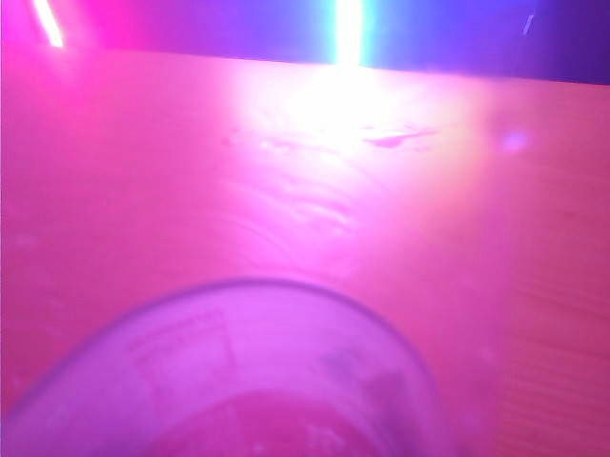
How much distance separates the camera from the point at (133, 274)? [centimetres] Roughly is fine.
28 cm
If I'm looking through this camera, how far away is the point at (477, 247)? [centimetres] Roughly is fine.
28 cm
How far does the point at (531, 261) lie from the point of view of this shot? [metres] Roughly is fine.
0.27 m
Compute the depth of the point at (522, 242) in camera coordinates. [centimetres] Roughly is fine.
28 cm
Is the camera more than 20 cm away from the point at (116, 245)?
yes
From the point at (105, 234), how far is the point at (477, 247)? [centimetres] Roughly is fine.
26 cm
